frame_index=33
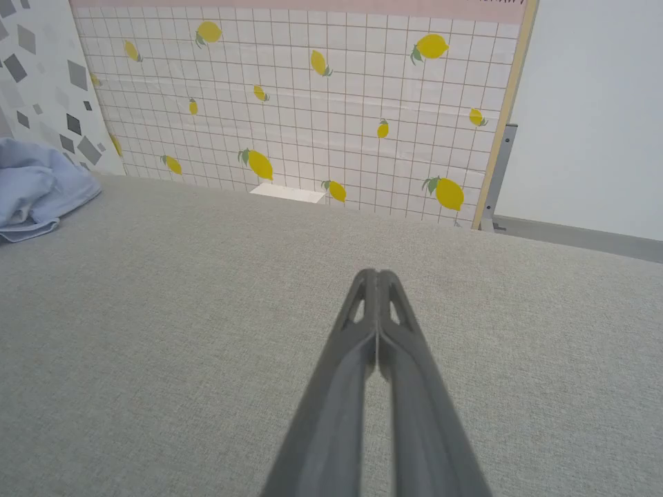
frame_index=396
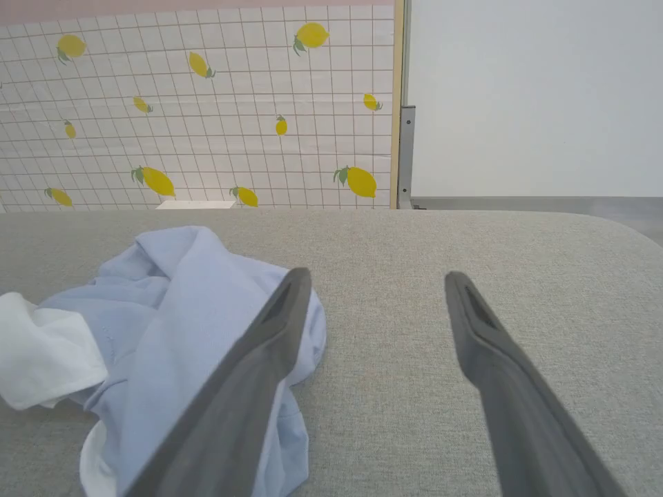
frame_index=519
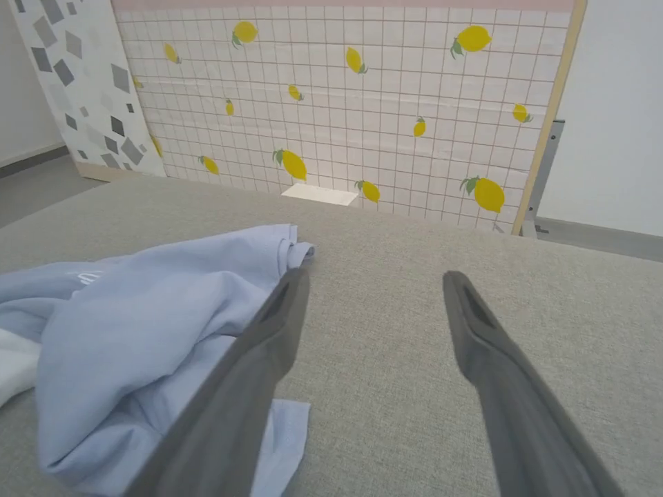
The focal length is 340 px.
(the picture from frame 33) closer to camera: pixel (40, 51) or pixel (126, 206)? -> pixel (126, 206)
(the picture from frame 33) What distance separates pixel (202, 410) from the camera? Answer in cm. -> 25.0
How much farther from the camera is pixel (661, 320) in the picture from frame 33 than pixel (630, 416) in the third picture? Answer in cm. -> 9.6
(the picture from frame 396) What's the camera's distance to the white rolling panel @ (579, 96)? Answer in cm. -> 91.8
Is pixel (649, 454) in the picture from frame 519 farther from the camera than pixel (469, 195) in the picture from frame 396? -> no
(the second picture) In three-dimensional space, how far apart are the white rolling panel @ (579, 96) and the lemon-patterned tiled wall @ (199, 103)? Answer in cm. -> 105.9
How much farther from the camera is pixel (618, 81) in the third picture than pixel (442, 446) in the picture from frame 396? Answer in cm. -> 56.9
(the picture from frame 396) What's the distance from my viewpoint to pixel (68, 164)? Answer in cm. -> 104.1
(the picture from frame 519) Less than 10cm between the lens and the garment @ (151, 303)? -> no
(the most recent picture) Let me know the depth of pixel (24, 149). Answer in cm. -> 172.5
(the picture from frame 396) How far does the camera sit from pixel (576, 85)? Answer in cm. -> 90.5
